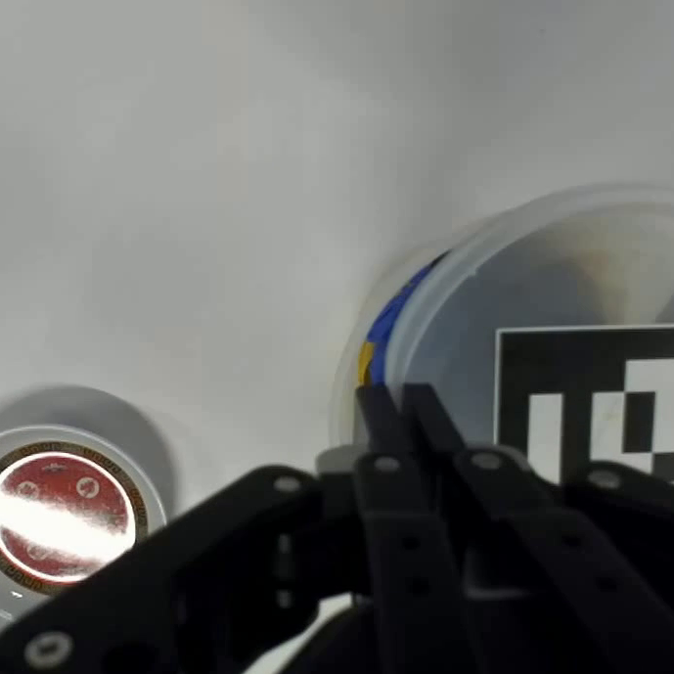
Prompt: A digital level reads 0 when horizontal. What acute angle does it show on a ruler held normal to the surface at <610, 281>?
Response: approximately 84°

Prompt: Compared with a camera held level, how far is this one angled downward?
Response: approximately 75°

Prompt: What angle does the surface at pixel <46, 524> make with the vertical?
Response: approximately 89°

